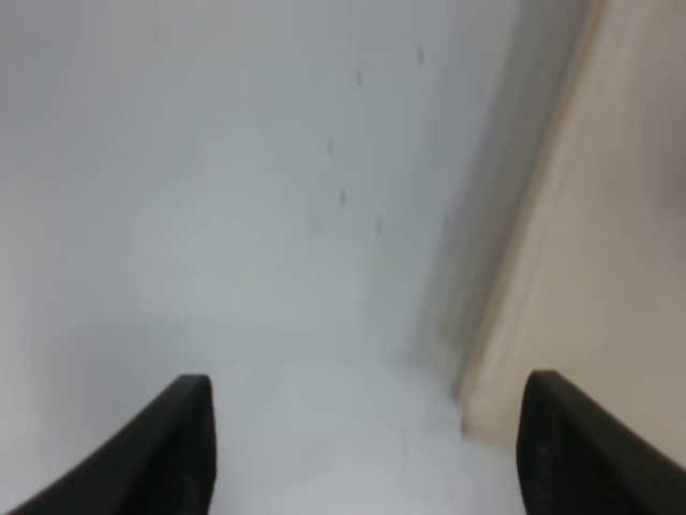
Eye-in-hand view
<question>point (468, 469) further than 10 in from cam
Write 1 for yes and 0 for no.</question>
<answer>1</answer>
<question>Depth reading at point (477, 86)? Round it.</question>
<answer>approx. 11 in</answer>
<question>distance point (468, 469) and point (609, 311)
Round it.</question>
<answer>approx. 4 in</answer>
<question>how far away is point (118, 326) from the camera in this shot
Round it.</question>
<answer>approx. 12 in</answer>
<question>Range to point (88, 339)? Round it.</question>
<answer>approx. 12 in</answer>
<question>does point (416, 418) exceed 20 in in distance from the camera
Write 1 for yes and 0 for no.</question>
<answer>0</answer>
